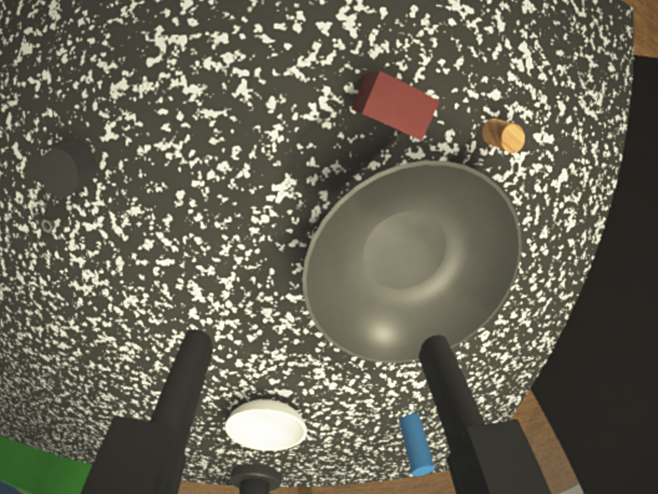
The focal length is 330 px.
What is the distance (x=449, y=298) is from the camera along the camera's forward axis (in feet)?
1.006

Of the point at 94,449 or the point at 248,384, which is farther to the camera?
the point at 94,449

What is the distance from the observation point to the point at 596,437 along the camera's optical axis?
46.1cm

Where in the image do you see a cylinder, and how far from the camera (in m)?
[504, 135], 0.222 m

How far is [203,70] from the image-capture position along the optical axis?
0.689 feet

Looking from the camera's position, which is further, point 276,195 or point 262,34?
point 276,195

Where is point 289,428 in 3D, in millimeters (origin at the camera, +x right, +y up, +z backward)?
(-48, -238, -391)

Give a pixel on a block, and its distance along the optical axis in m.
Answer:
[395, 104], 0.196 m

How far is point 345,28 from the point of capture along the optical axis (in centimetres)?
20.7

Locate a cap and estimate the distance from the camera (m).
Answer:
(67, 169), 0.198 m

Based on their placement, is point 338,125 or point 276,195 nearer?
point 338,125

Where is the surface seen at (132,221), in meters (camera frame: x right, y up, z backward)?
(-0.171, 0.025, -0.257)

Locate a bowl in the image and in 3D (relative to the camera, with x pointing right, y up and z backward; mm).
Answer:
(411, 261), at (75, -12, -297)

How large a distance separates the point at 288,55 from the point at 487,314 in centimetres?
27.4

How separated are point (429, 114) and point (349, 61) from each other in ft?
0.235

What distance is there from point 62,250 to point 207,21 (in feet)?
0.832

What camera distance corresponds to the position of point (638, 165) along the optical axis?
1.350 feet

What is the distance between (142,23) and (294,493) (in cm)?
248.2

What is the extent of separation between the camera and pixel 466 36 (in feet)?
0.699

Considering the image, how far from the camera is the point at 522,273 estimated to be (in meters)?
0.322

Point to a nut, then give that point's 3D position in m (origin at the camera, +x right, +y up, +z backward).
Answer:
[46, 226], at (-0.274, 0.025, -0.242)

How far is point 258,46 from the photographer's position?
207 mm
